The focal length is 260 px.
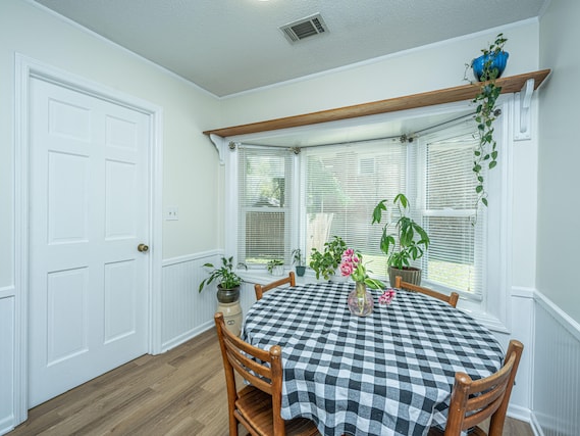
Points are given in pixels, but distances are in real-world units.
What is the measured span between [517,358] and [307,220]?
85.6 inches

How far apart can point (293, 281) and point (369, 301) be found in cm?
70

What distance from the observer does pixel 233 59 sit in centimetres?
217

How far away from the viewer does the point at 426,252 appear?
231 centimetres

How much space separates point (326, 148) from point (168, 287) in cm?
208

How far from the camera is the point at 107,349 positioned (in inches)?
81.0

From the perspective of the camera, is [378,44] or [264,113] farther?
[264,113]

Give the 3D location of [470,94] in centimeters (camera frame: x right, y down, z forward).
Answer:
(118, -81, 169)

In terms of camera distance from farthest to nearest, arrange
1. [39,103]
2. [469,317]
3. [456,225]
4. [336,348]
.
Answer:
[456,225] → [39,103] → [469,317] → [336,348]

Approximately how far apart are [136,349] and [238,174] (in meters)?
1.89

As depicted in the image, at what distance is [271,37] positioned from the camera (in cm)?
187

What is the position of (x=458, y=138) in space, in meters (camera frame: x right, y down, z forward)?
(1.33, -0.63, 2.05)

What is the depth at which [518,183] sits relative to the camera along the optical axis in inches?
65.5

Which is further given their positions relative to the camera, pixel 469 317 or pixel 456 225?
pixel 456 225

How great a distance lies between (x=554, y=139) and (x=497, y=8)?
879 millimetres

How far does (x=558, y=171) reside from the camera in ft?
4.47

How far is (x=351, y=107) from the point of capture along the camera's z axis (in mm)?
2016

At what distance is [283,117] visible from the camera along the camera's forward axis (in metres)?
2.43

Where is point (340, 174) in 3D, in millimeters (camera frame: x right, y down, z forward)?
(537, -460, 2725)

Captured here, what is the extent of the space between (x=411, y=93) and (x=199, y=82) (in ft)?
6.39

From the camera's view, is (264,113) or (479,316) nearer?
(479,316)

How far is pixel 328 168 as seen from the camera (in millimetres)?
2785

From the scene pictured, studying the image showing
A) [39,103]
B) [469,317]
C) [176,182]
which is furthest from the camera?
[176,182]
